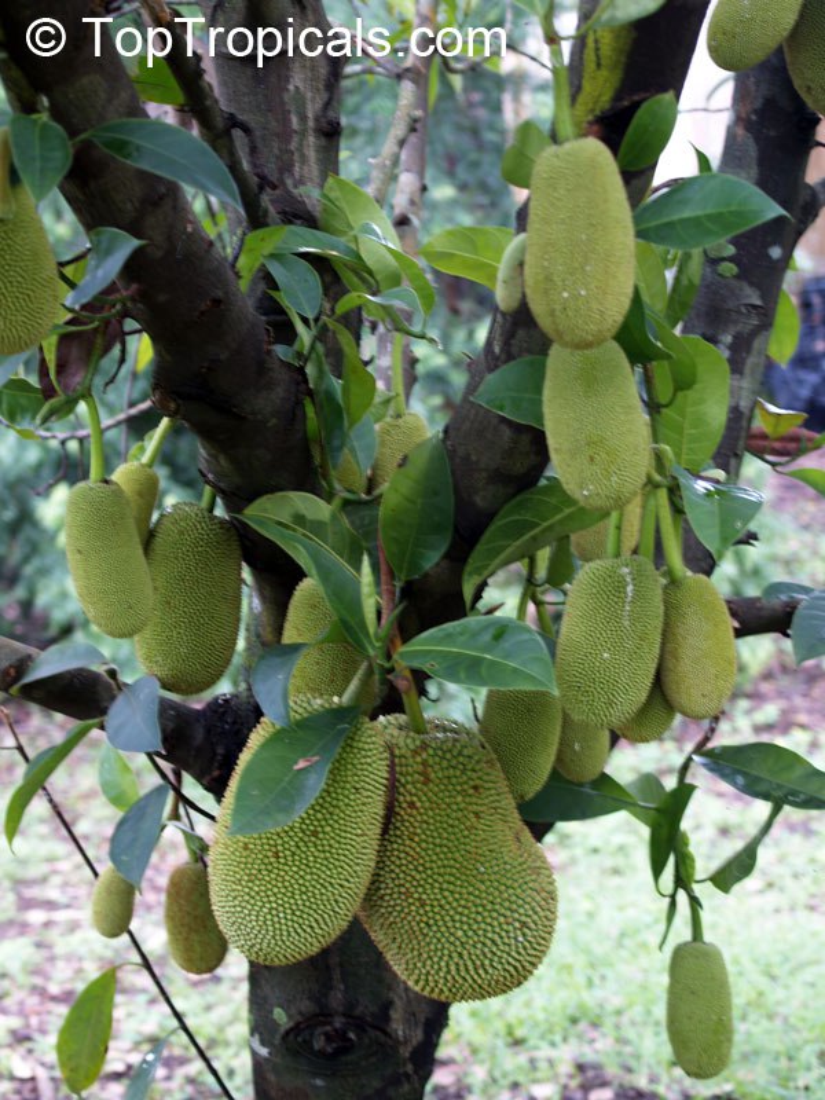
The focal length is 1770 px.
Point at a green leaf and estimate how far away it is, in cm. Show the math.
Location: (483, 655)
Endpoints: (402, 646), (552, 662)
Apparent size = sqrt((552 - 402)**2 + (662 - 646)**2) = 151 px
Actual size ~ 12.9 cm
Distance from the camera = focal length * actual size / apparent size = 1770 * 12.9 / 151 = 151.2 cm
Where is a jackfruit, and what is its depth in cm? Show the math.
Location: (455, 869)
Endpoints: (431, 718), (477, 998)
Apparent size = sqrt((477 - 431)**2 + (998 - 718)**2) = 284 px
Actual size ~ 25.4 cm
Distance from the camera = focal length * actual size / apparent size = 1770 * 25.4 / 284 = 158.3 cm
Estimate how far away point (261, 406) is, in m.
1.712
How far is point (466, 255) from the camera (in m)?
1.729
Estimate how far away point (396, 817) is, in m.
1.603
